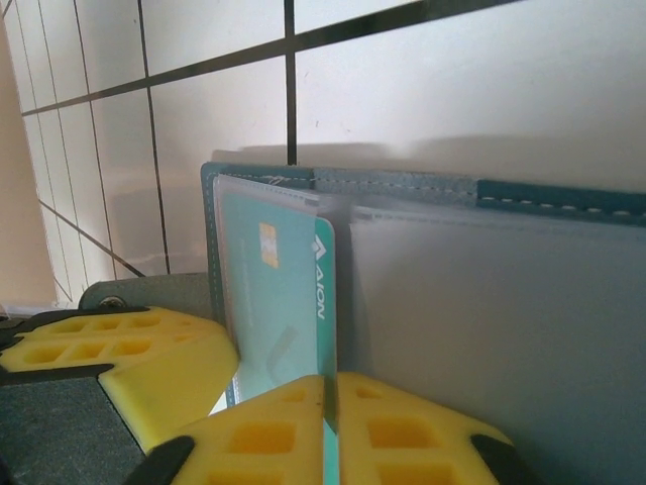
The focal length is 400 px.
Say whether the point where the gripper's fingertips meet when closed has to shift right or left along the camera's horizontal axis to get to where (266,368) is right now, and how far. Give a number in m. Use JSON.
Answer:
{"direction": "left", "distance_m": 0.018}

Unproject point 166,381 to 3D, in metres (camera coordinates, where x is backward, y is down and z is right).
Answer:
(-0.111, 0.038, -0.044)

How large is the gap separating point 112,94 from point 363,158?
0.18 meters

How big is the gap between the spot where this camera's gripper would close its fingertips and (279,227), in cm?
4.1

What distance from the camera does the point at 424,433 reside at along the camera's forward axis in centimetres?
6.9

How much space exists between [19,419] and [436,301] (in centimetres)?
10.5

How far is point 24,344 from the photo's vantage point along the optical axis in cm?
11.8

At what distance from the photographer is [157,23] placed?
0.499 feet

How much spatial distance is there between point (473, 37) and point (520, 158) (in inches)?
0.85

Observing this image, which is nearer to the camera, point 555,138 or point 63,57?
point 555,138

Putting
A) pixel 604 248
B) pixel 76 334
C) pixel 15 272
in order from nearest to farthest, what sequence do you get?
pixel 604 248 → pixel 76 334 → pixel 15 272

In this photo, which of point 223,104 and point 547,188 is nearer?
point 547,188

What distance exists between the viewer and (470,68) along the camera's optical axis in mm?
67

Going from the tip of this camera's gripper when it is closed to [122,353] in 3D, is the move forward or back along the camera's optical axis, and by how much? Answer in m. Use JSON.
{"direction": "forward", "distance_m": 0.027}

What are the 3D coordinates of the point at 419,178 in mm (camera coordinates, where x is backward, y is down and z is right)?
(-77, -13, 19)

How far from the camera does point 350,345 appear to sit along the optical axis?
8.8 cm

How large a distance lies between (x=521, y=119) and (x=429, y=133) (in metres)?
0.02

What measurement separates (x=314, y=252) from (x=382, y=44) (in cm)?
4.4

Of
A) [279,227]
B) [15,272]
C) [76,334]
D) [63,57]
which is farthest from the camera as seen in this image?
[15,272]

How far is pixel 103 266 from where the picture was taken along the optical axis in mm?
294

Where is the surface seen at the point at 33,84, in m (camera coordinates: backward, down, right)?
(-0.369, -0.152, -0.270)

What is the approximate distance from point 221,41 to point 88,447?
0.12 meters

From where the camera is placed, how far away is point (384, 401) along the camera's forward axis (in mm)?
75

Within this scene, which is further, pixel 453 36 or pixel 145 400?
pixel 145 400

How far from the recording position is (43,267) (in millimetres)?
541

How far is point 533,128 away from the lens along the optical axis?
6.2 centimetres

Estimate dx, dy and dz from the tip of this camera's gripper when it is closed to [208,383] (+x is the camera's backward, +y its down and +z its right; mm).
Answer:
(-29, 8, -37)
